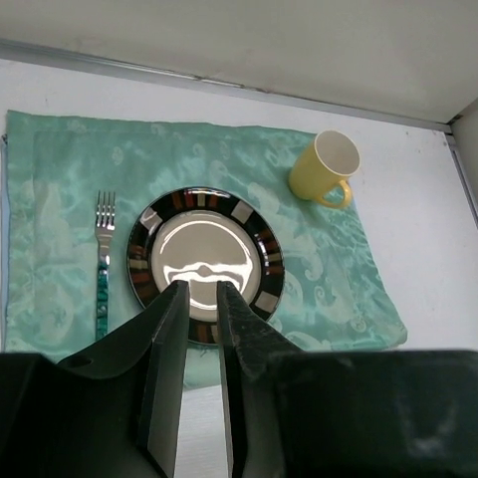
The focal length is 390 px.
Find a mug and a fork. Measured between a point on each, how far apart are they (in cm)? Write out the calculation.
Mug: pixel (329, 161), depth ≈ 61.1 cm
Fork: pixel (106, 206), depth ≈ 52.1 cm
Difference across the image ≈ 33.4 cm
Depth difference = 61.1 − 52.1 = 9.0 cm
Distance = √(difference across the image² + depth difference²) = √(33.4² + 9.0²) = 34.6 cm
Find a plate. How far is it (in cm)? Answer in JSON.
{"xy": [200, 236], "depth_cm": 55.4}
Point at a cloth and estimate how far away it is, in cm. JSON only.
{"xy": [336, 306], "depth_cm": 58.9}
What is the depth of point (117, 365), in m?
0.070
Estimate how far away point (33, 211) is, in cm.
48.9
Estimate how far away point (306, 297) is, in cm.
57.7
